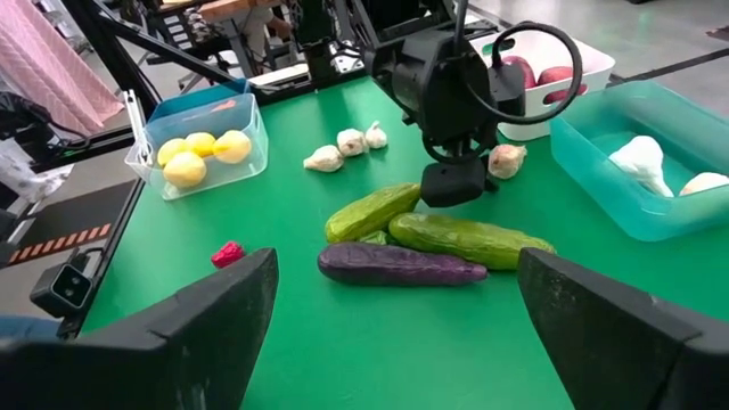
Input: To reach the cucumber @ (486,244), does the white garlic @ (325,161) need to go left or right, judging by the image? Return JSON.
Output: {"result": "right"}
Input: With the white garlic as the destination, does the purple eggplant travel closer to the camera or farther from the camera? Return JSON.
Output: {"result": "farther"}
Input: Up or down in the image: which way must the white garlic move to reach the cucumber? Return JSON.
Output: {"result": "down"}
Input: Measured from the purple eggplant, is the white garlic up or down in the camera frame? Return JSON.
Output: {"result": "up"}
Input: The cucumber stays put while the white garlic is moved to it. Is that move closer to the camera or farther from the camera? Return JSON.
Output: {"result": "closer"}
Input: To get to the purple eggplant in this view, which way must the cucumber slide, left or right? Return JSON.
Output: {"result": "left"}
